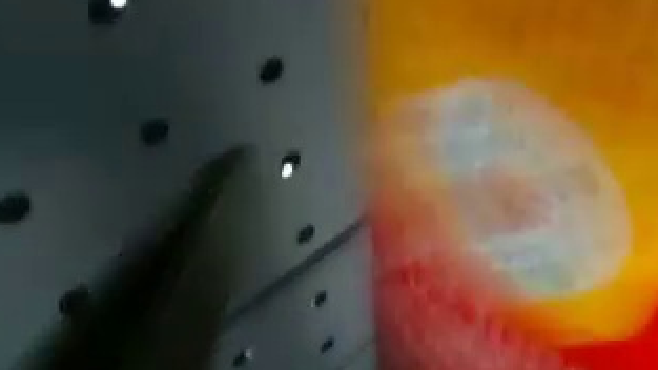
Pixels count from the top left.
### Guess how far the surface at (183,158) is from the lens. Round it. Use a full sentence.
The distance between the camera and the surface at (183,158) comes out to 0.13 m.

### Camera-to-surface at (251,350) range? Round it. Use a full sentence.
In this image, the depth of the surface at (251,350) is roughly 0.18 m.

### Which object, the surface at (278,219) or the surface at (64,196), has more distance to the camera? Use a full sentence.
Between the surface at (278,219) and the surface at (64,196), the object deeper in the scene is the surface at (278,219).

